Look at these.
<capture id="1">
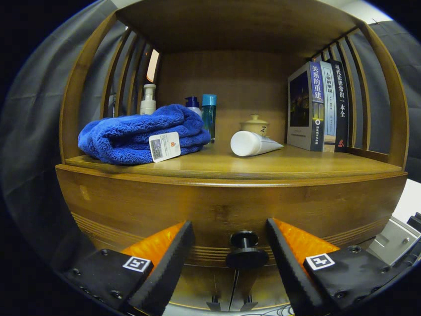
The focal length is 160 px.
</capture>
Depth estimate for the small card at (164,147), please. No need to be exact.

approximately 200 millimetres

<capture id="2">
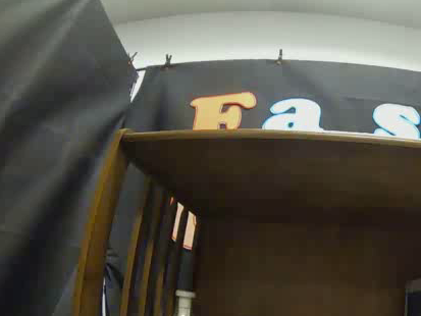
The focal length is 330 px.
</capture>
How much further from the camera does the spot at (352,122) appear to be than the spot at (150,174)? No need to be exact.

approximately 652 millimetres

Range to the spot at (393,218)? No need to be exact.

approximately 565 millimetres

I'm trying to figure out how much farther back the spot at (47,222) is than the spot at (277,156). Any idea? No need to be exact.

approximately 646 millimetres

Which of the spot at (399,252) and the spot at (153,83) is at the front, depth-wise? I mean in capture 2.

the spot at (399,252)

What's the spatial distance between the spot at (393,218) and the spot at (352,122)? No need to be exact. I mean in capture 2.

approximately 739 millimetres

